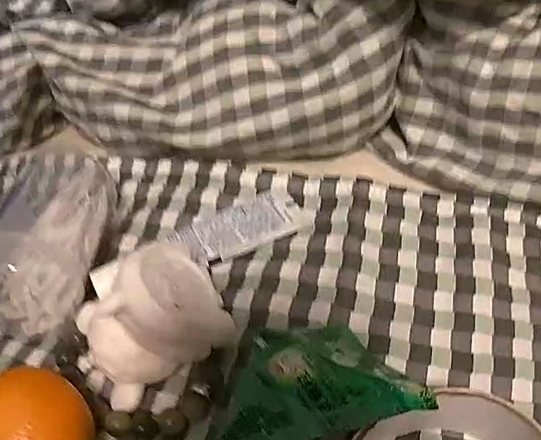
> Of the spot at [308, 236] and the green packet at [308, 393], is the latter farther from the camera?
no
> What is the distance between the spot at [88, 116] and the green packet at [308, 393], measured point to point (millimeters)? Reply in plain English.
The distance of the spot at [88, 116] from the green packet at [308, 393] is about 239 mm.
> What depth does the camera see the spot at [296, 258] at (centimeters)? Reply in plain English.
The range from the camera to the spot at [296, 258] is 24.9 cm.
